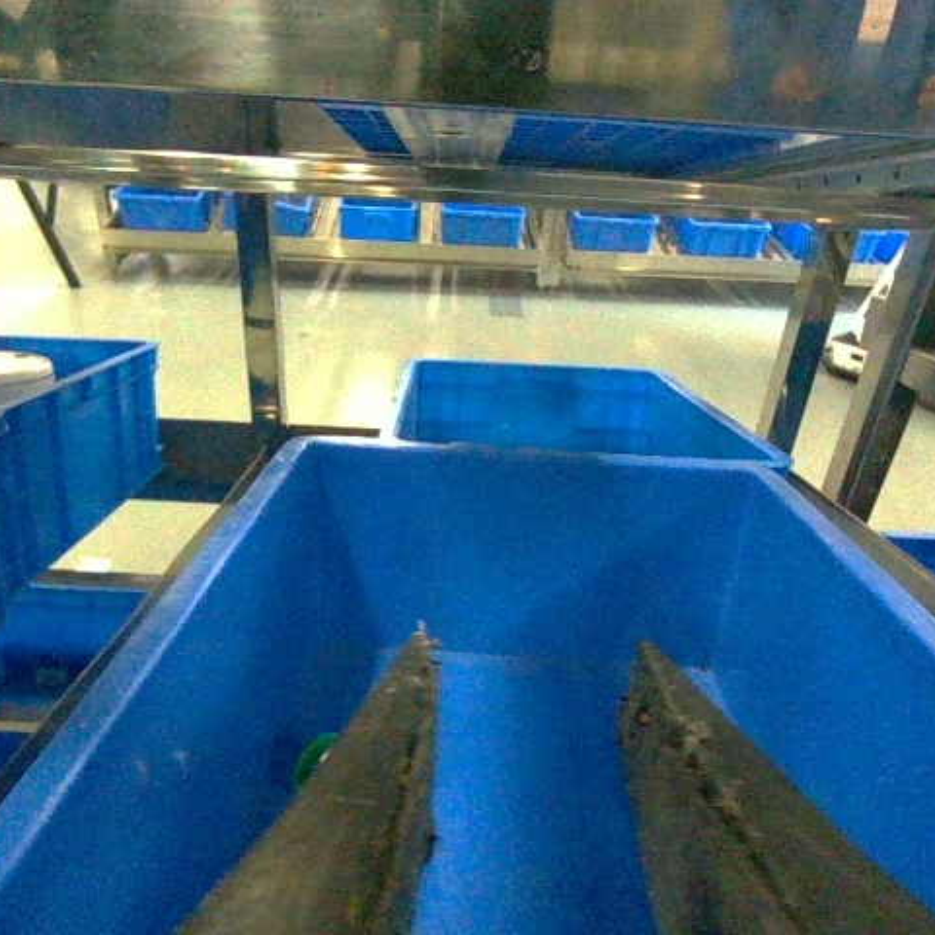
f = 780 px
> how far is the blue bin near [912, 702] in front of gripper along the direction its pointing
7.0in
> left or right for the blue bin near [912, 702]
right
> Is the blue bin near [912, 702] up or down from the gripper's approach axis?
down
